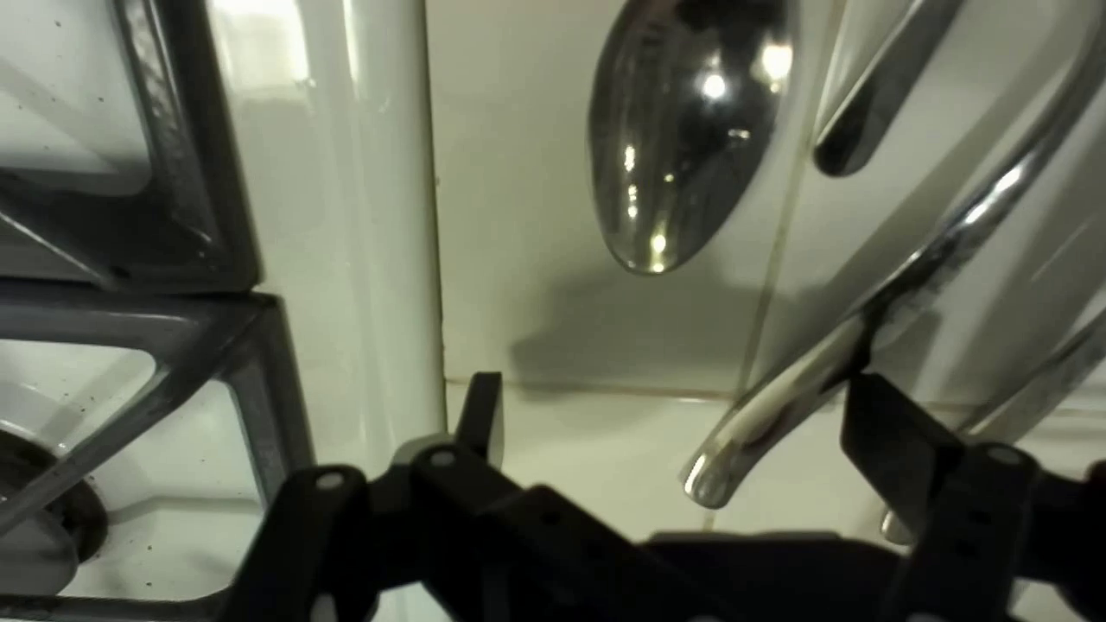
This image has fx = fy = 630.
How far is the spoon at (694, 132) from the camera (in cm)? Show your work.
Physical size: about 3.4 cm
Edge pixels: (588, 113), (767, 146)
Apparent size = sqrt((767 - 588)^2 + (146 - 113)^2) = 182 px
Distance = focal length * physical size / apparent size = 630 * 3.4 / 182 = 11.8 cm
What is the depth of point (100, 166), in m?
0.176
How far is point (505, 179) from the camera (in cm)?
14.1
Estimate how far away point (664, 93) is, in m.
0.108
